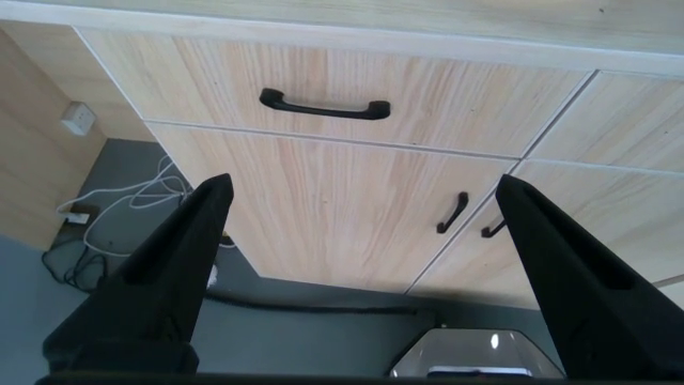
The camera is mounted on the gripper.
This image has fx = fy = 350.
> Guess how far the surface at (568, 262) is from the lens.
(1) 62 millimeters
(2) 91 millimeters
(2)
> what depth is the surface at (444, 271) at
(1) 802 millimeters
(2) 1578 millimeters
(1)
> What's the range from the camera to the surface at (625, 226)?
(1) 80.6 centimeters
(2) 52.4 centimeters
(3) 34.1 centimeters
(2)
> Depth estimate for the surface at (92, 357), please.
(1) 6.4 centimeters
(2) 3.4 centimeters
(1)
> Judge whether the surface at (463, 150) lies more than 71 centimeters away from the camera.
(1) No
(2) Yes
(1)
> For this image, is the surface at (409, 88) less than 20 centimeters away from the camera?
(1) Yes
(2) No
(2)
